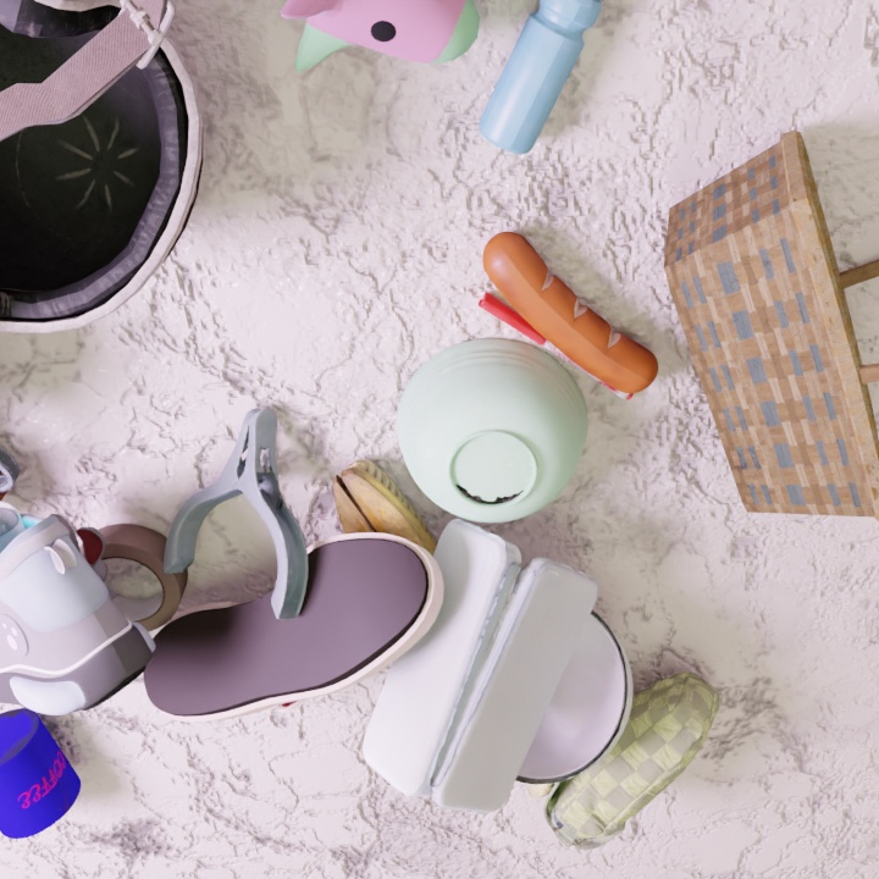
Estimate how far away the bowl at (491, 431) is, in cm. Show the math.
Endpoints: (395, 428), (588, 428)
Physical size ≈ 14.7 cm
Apparent size = 588 − 395 = 193 px
Focal length ≈ 1120 px
Depth = focal length × physical size ÷ apparent size = 1120 × 14.7 ÷ 193 = 85.3 cm
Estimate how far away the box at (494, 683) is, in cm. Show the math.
Endpoints: (513, 545), (401, 793)
Physical size ≈ 21.4 cm
Apparent size = √((513 − 401)² + (793 − 545)²) = 272 px
Depth = focal length × physical size ÷ apparent size = 1120 × 21.4 ÷ 272 = 88.1 cm
